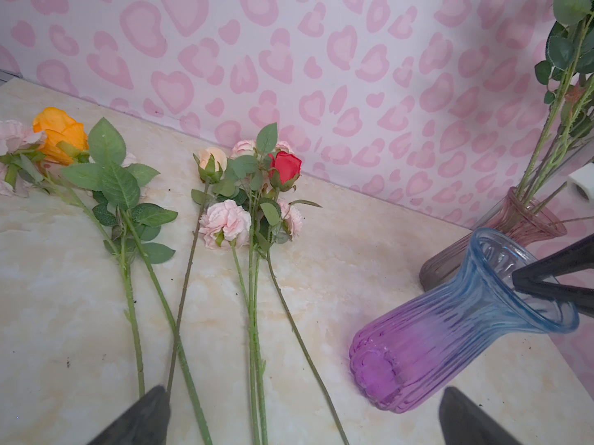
Looking at a transparency of this image from the side where it reads correctly, is the vase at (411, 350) to the left or right? -> right
Treating the picture as a map oriented with north at the top, which is further south: the vase or the red rose at (285, 162)? -> the vase
If I put my fingers on the right side of the vase, from the camera's view, are they between the vase and the red rose at (285, 162)? -> no
If the red rose at (285, 162) gets picked up only if it is not farther from the camera than the vase, does the red rose at (285, 162) get picked up? -> no
Suppose we store range-from-camera for the red rose at (285, 162) and the vase. Which gets the maximum of the two ranges, the vase or the red rose at (285, 162)? -> the red rose
